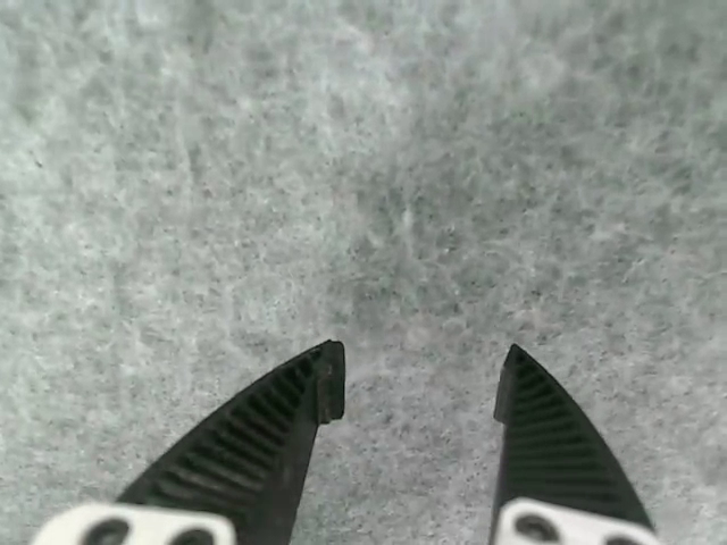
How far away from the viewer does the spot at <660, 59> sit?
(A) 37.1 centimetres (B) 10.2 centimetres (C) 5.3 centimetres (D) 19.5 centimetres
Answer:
(B) 10.2 centimetres
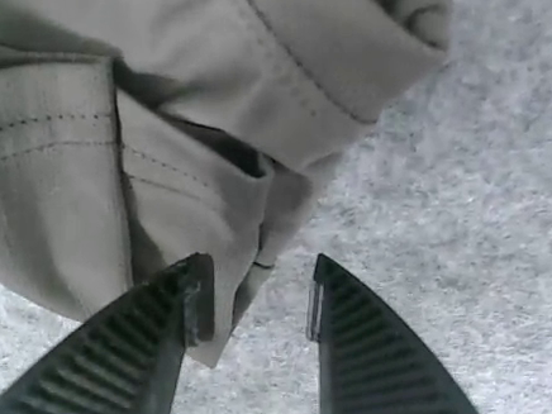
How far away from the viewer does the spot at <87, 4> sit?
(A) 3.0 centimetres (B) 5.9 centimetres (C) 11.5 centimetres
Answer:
(C) 11.5 centimetres
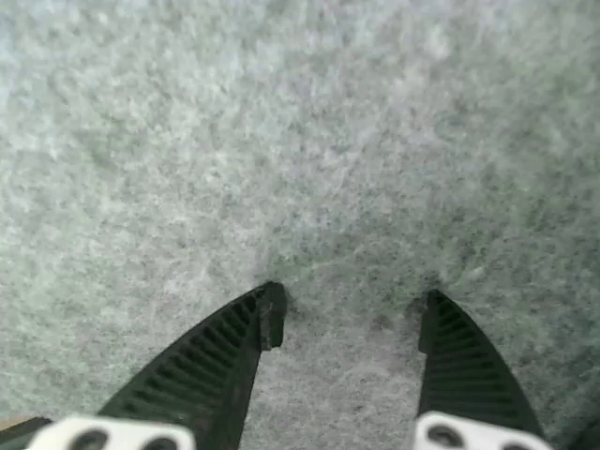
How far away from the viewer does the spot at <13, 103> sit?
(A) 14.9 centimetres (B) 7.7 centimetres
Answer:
(A) 14.9 centimetres
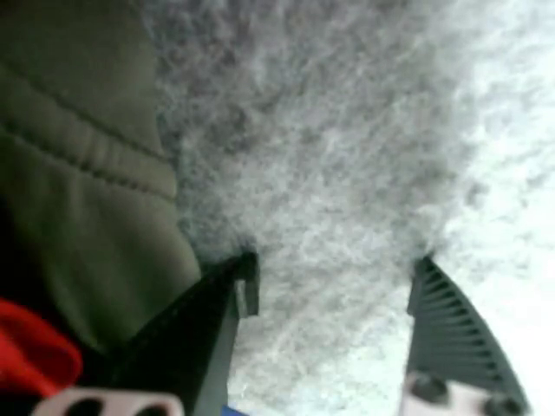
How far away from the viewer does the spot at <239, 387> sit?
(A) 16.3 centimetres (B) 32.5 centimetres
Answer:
(A) 16.3 centimetres
